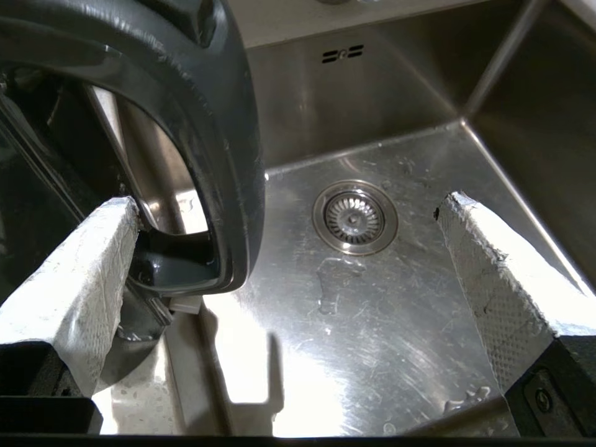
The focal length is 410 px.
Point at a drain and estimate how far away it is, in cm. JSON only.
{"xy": [356, 225], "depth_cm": 56.3}
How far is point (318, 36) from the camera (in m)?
0.432
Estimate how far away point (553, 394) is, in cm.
7.3
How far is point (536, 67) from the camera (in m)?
0.501
